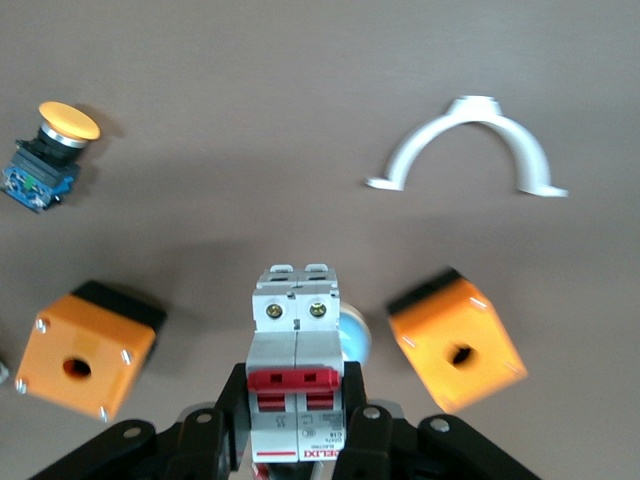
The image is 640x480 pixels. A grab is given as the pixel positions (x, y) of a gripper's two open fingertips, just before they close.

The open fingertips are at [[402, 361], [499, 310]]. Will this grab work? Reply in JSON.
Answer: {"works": true}

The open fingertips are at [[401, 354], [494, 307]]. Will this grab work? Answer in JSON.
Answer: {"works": true}

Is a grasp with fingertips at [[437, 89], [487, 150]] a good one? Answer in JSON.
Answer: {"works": true}

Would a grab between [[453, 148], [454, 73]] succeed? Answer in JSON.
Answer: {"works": true}

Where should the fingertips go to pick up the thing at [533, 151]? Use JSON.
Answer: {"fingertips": [[469, 138], [477, 82]]}

